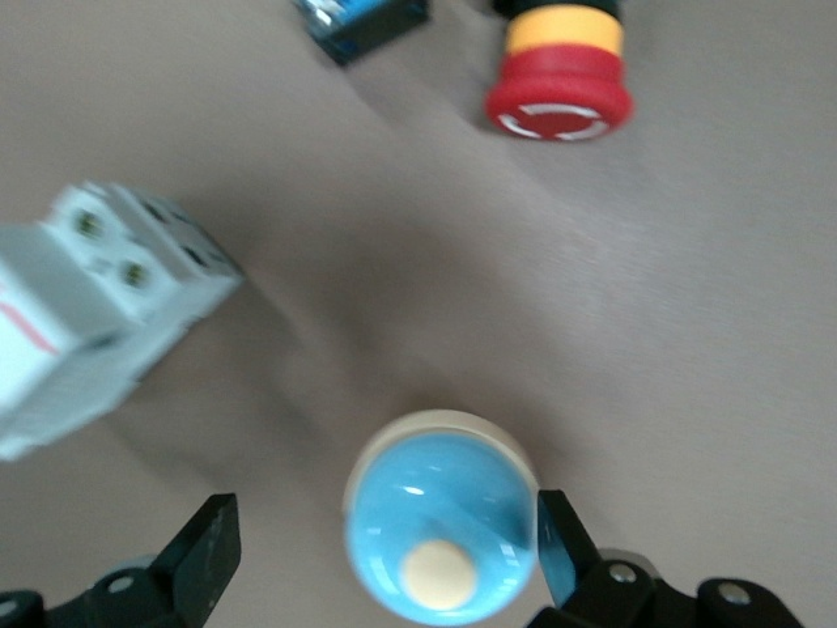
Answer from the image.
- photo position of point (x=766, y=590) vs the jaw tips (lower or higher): lower
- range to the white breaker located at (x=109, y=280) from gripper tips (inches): 4.1
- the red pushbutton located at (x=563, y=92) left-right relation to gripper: right
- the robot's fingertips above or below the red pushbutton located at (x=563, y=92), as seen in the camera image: below
